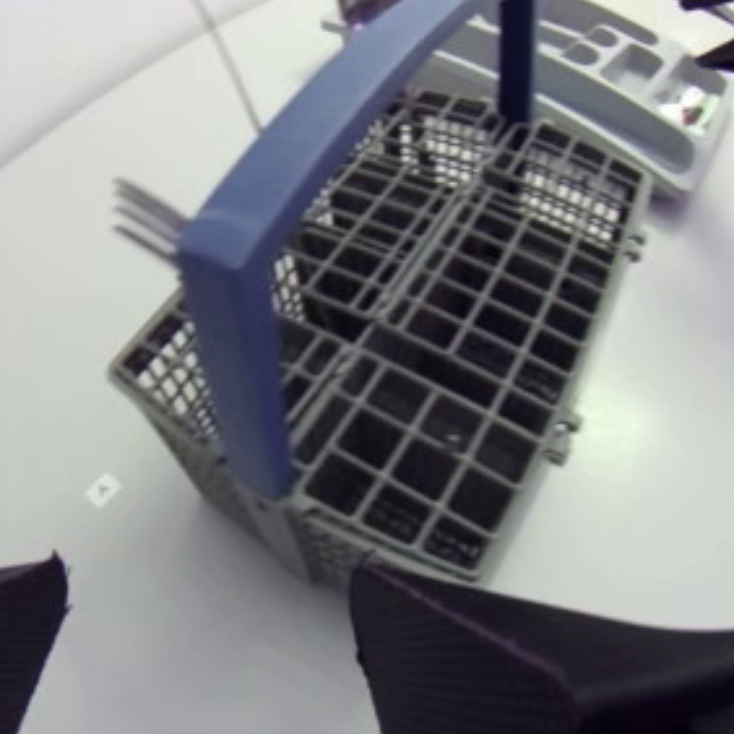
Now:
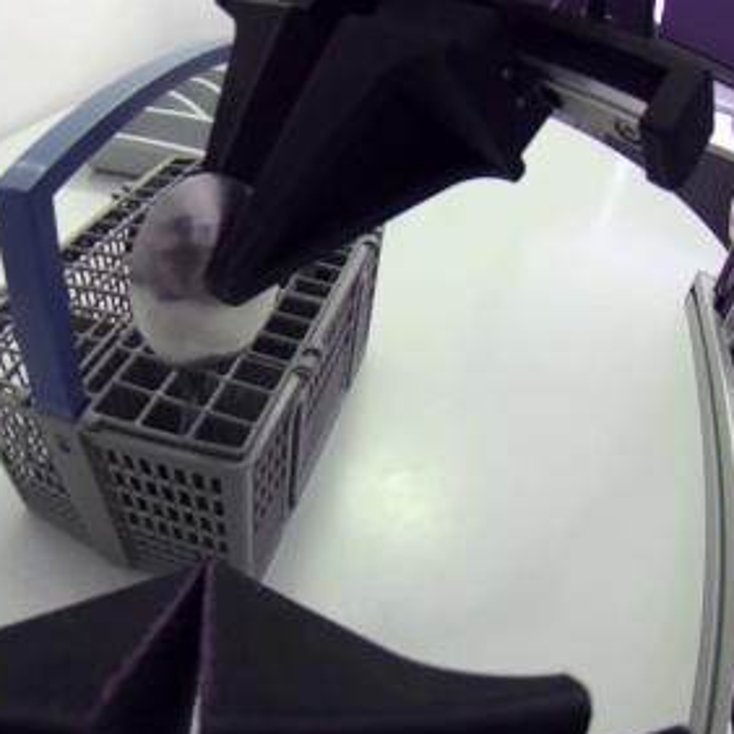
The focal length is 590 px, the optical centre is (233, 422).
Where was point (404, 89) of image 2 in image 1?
moved
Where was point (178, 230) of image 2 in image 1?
moved
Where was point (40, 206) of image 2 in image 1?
moved
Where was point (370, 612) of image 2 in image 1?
hidden
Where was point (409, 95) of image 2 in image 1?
moved
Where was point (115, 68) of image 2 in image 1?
out of view
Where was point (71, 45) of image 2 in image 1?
out of view
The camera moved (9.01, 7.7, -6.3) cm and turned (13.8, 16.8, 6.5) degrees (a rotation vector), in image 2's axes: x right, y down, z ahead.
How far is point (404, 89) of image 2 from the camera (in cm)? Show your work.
In image 1: it moved, so can't triangulate
Depth ≈ 10.6 cm
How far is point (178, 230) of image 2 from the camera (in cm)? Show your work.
In image 1: it moved, so can't triangulate
Depth ≈ 13.7 cm
